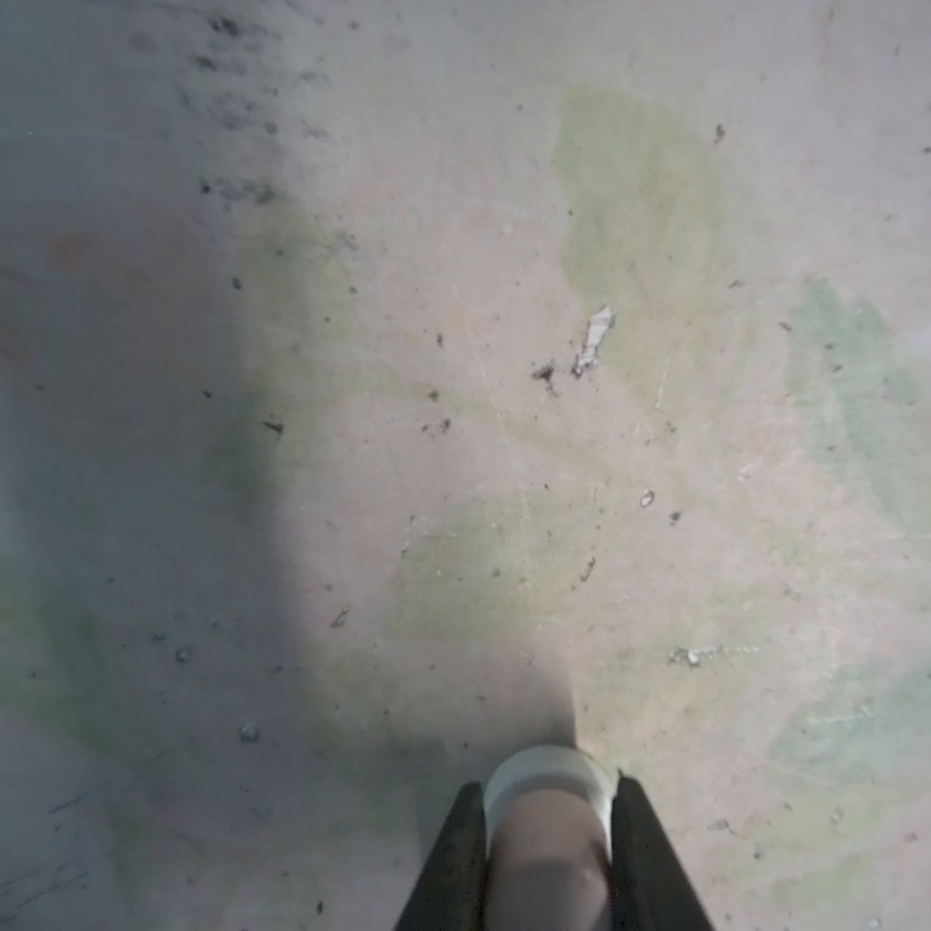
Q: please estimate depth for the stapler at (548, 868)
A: 7.3 centimeters.
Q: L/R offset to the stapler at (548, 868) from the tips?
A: 0.1 centimeters right.
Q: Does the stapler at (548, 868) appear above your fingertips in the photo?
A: No.
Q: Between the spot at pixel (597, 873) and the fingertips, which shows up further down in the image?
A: The spot at pixel (597, 873).
